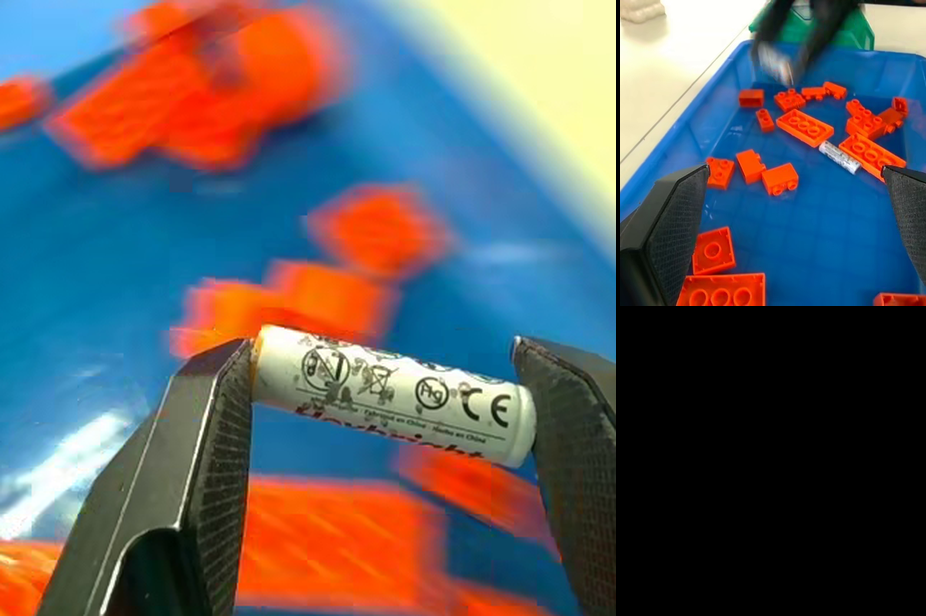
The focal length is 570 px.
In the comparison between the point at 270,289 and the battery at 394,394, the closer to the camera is the battery at 394,394.
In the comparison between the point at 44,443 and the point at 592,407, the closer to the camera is the point at 592,407.
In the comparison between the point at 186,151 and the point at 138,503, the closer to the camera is the point at 138,503.
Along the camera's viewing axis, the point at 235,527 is 7.6 centimeters out.
